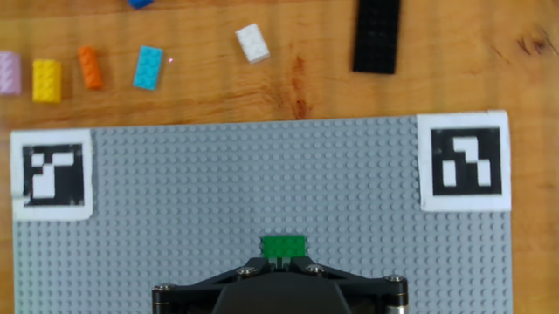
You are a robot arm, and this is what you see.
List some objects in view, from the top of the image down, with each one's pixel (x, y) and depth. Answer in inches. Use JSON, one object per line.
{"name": "dark blue toy brick", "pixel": [378, 20], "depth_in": 11.4}
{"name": "white toy brick", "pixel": [250, 37], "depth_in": 11.4}
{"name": "light blue toy brick", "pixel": [149, 60], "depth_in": 11.8}
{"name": "pink toy brick", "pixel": [10, 62], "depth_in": 11.8}
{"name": "yellow toy brick", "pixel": [46, 73], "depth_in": 11.7}
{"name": "orange toy brick", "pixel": [92, 76], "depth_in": 11.7}
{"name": "black white square marker", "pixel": [464, 159], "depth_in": 11.3}
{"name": "black white square marker", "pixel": [51, 171], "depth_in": 12.0}
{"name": "gray building baseplate", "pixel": [177, 204], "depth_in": 11.8}

